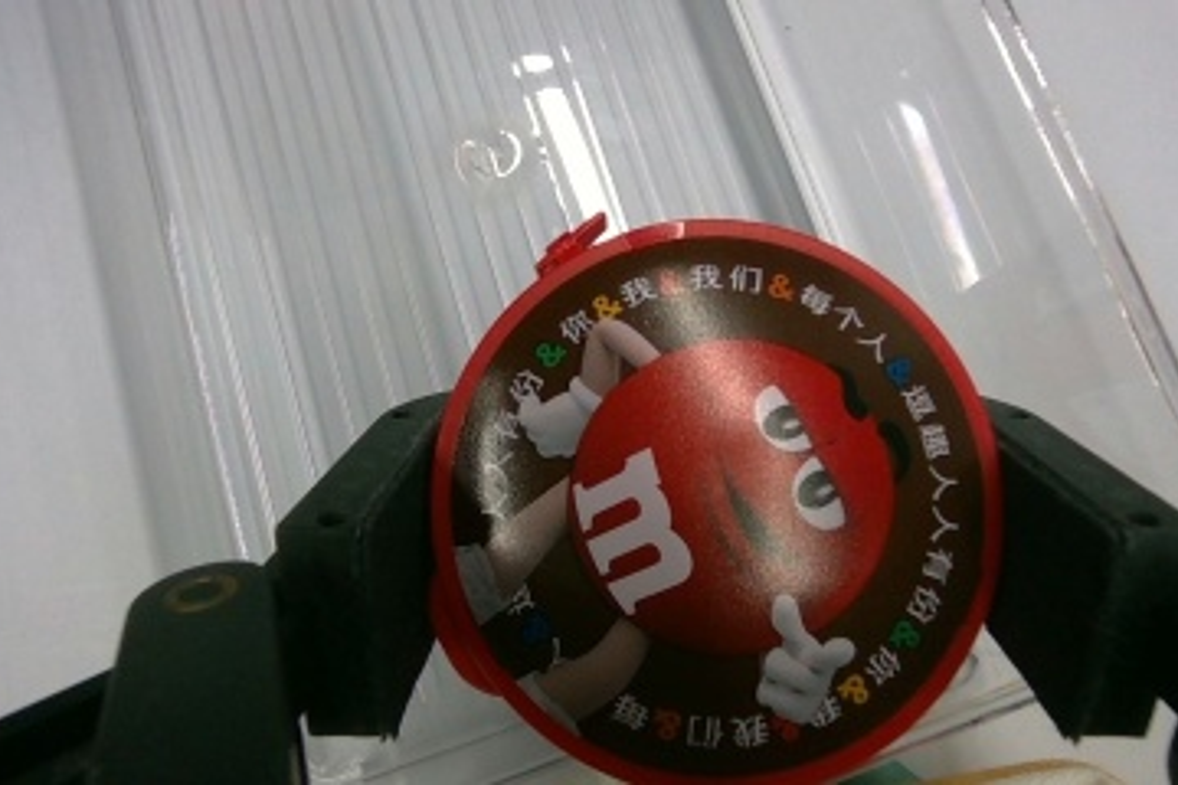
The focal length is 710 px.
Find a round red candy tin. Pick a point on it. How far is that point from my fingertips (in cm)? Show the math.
Where the fingertips would meet: pixel (696, 433), depth ≈ 11.2 cm
Round red candy tin: pixel (714, 462), depth ≈ 8.0 cm
Ahead = object depth − fingertip depth = 8.0 − 11.2 = -3.2 cm
Right of the fingertips ≈ 0.0 cm
Down from the fingertips ≈ 0.1 cm
Distance = √(ahead² + right² + down²) = √((-3.2)² + 0.0² + 0.1²) = 3.2 cm
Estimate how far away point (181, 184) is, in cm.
16.8
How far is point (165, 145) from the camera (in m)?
0.169
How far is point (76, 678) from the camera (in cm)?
14.4
